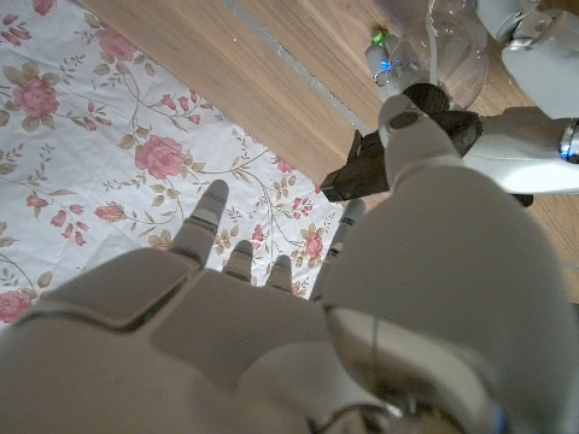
**Question:** Assess if the spot at pixel (255, 240) is at a larger distance from the camera than the spot at pixel (300, 142).
**Answer:** yes

**Question:** Estimate the camera's range to the spot at pixel (39, 100). (Unit: cm) Roughly is fine.
**Answer:** 47 centimetres

**Question:** How far is the spot at pixel (233, 230) from where the picture was taken? (Unit: cm) Roughly is fine.
**Answer:** 60 centimetres

**Question:** what depth is the spot at pixel (133, 121) at
(Unit: cm) Roughly is fine.
**Answer:** 52 centimetres

**Question:** Estimate depth: the spot at pixel (10, 60). (Unit: cm) Roughly is fine.
**Answer:** 46 centimetres

**Question:** Determine whether the spot at pixel (187, 138) is positioned at a distance of less than 100 centimetres from the camera.
**Answer:** yes

**Question:** Any idea how far the spot at pixel (187, 138) is from the spot at pixel (10, 60)? (Unit: cm) Roughly is fine.
**Answer:** 27 centimetres

